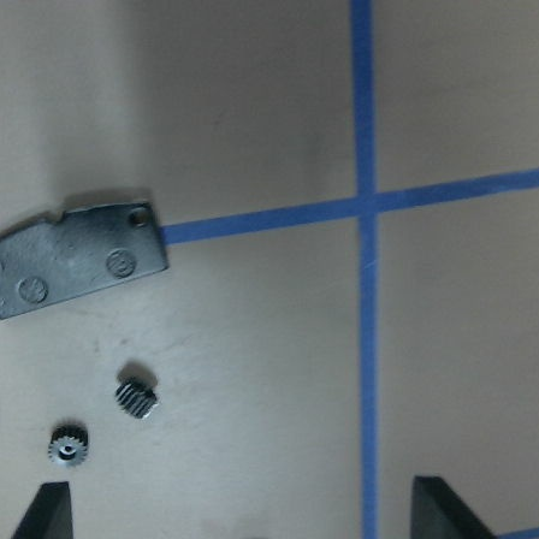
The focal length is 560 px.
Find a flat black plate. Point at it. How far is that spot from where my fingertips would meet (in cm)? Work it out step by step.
Where the fingertips would meet: at (237, 490), depth ≈ 16.0 cm
Flat black plate: at (71, 259), depth ≈ 27.3 cm
Forward = object depth - fingertip depth = 27.3 - 16.0 = 11.3 cm
Right of the fingertips ≈ -7.3 cm
Down from the fingertips ≈ -7.2 cm
Total distance = √(forward² + right² + down²) = √(11.3² + (-7.3)² + (-7.2)²) = 15.3 cm
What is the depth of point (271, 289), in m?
0.30
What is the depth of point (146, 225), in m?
0.27
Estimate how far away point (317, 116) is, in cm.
27.0
